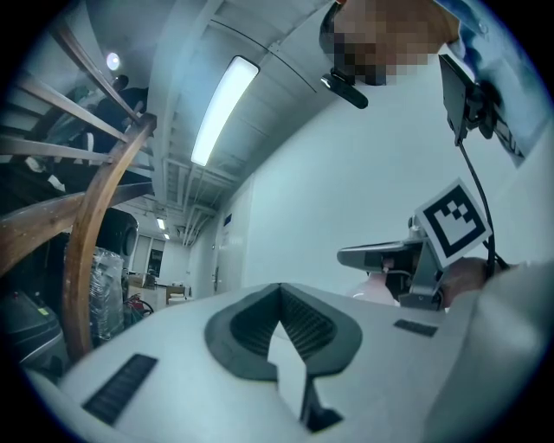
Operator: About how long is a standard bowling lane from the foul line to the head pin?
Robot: about 18 metres (60 feet)
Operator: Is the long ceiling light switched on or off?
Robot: switched on
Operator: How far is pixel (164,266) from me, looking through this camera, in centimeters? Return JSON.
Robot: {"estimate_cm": 210.6}
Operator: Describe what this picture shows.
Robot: A fisheye view from a gripper shows a room with a white wall, a brown slatted frame on the left, and a person with a blurred face beside a device bearing a black and white square marker on the right.
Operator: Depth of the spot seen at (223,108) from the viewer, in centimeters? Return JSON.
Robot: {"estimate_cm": 61.7}
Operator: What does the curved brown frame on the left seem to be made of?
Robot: It seems to be made of wood.
